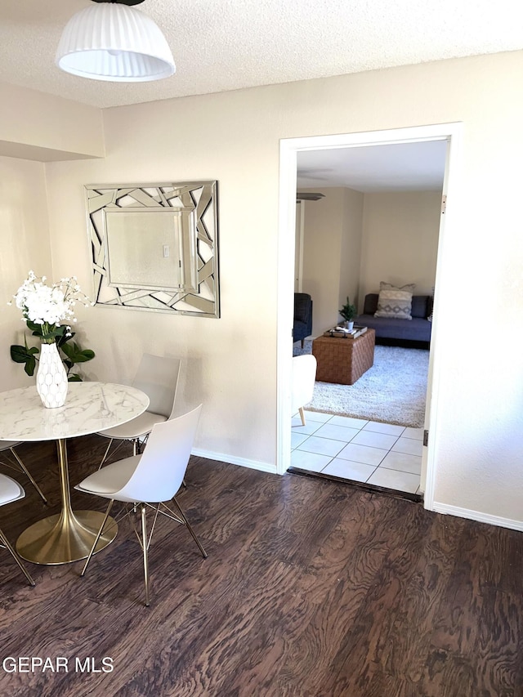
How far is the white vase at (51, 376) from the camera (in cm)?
254.7
